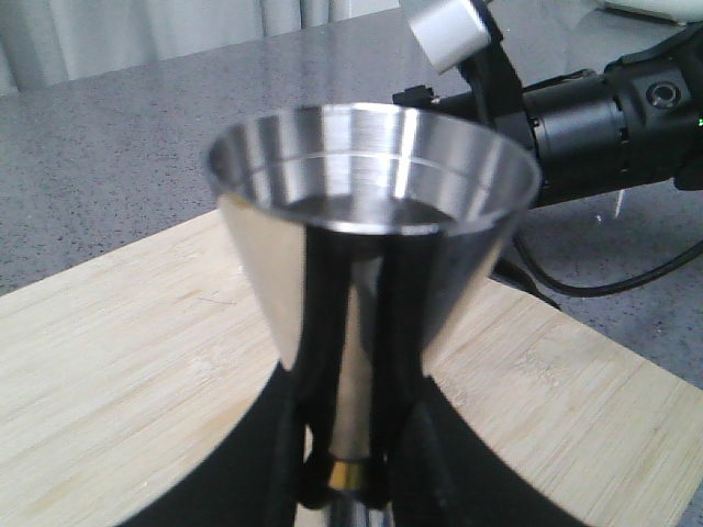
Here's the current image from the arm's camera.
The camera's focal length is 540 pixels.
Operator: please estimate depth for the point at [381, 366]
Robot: The depth of the point at [381, 366] is 7.6 centimeters.
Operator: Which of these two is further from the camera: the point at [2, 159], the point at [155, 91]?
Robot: Of the two, the point at [2, 159] and the point at [155, 91], the farther is the point at [155, 91].
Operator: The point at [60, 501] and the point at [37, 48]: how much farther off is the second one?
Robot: Along the viewing axis, the point at [37, 48] lies beyond the point at [60, 501] by 34.6 centimeters.
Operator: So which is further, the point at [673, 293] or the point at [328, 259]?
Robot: Comparing how far the point at [673, 293] and the point at [328, 259] are from the camera, the farther is the point at [673, 293].
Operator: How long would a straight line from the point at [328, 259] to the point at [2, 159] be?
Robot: Straight-line distance, the point at [328, 259] to the point at [2, 159]: 45.2 centimeters.
